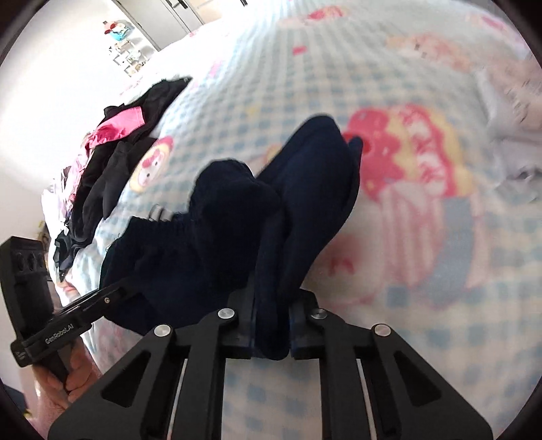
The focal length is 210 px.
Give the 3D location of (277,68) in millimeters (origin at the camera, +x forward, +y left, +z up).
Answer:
(276, -13, 251)

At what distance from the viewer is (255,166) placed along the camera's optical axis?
199 mm

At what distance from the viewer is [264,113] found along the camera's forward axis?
0.235m

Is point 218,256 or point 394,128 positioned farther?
point 394,128

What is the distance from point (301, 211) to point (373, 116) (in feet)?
0.499

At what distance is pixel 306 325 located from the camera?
0.242 ft

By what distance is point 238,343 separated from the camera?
6.5 cm

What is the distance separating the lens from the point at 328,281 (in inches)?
5.16

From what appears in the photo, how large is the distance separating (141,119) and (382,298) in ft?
1.970

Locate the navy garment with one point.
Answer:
[237,220]

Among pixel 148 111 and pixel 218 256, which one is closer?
pixel 218 256

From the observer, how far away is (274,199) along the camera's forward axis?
11.9 centimetres

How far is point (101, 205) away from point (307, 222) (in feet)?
1.368

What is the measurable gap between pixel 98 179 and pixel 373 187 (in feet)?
1.511

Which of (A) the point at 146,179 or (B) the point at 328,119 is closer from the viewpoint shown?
(B) the point at 328,119

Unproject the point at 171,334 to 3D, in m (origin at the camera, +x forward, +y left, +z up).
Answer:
(0.063, 0.037, -0.043)

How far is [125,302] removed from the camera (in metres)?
0.141

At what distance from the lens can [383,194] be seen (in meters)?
0.143
